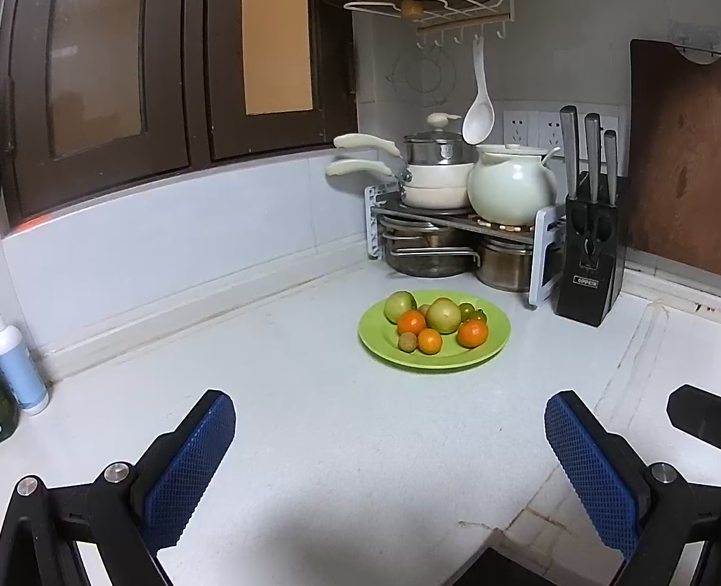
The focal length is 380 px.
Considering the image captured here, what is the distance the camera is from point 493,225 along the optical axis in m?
0.59

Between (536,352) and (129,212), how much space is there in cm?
64.8

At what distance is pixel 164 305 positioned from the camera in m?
0.59

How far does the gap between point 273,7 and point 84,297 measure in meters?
0.66

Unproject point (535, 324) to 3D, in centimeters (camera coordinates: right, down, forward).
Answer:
(27.1, 5.0, 54.1)

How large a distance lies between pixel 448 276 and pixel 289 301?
31.3 centimetres

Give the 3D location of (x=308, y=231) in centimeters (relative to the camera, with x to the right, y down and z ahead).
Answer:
(-10.5, -12.4, 75.2)

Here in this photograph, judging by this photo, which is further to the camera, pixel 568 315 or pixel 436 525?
pixel 568 315

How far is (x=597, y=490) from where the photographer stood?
0.227 ft

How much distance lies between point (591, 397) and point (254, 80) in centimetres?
78.2

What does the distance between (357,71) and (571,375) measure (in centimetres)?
75.4

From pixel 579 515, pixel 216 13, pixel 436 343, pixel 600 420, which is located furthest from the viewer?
pixel 216 13

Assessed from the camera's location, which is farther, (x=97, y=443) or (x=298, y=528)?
(x=97, y=443)

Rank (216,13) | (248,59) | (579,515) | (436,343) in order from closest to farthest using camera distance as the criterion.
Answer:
(579,515)
(436,343)
(216,13)
(248,59)

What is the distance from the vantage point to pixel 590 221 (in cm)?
45.6

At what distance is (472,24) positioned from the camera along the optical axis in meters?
0.57

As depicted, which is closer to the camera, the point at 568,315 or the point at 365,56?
the point at 568,315

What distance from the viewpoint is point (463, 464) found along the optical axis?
1.063ft

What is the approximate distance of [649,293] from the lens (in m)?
0.56

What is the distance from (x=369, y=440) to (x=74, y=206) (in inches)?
22.25

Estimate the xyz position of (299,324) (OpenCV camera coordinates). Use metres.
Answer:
(-0.099, 0.050, 0.605)

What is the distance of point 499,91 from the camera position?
67.6 centimetres

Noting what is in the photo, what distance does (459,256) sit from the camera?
718mm
